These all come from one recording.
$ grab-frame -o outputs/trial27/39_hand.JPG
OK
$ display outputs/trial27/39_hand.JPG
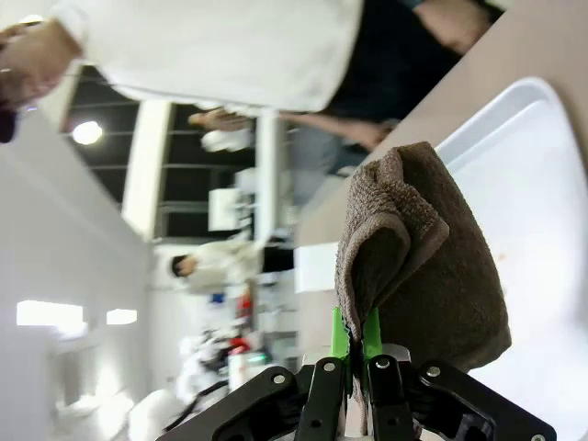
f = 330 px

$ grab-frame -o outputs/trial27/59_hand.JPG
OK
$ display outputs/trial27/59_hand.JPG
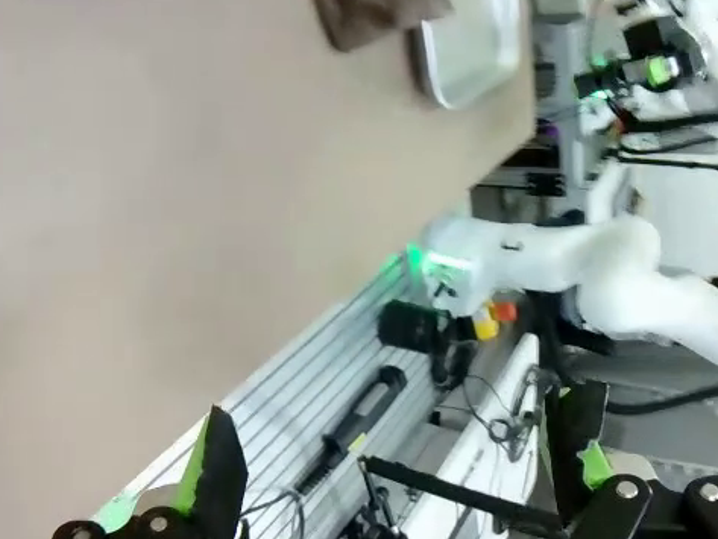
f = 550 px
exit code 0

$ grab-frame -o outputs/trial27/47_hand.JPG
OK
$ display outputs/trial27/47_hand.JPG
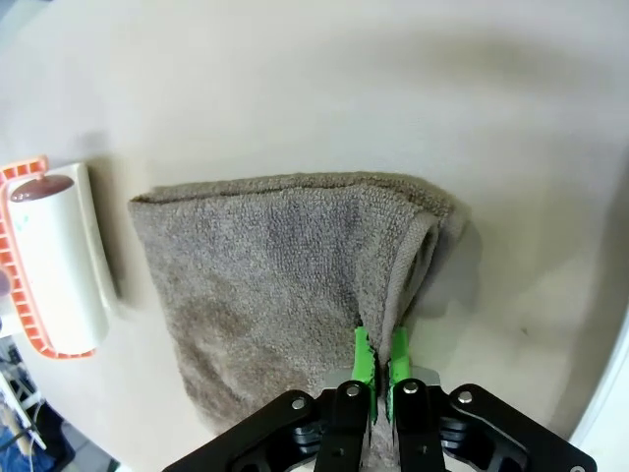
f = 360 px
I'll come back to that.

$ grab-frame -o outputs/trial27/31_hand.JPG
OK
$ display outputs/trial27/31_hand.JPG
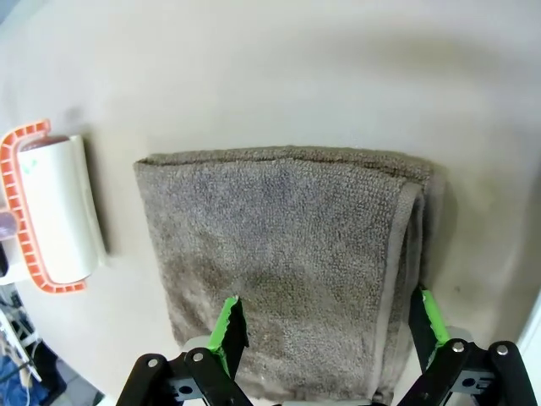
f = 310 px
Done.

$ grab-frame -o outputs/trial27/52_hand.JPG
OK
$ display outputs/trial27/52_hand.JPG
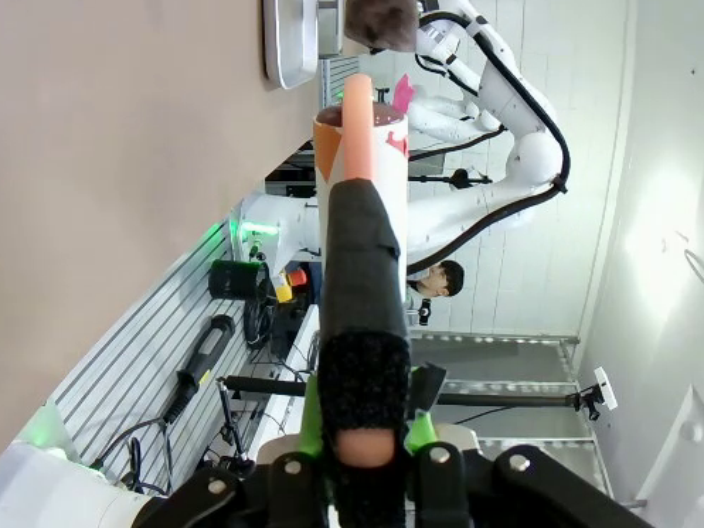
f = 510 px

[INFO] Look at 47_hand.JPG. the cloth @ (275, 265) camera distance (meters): 0.148
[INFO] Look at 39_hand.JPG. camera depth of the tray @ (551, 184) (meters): 0.235
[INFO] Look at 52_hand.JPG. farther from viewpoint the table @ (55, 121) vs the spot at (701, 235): spot at (701, 235)
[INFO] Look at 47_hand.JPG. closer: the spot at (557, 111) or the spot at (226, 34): spot at (557, 111)
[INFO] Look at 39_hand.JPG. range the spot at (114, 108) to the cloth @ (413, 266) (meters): 7.377
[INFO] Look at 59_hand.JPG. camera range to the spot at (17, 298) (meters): 0.294
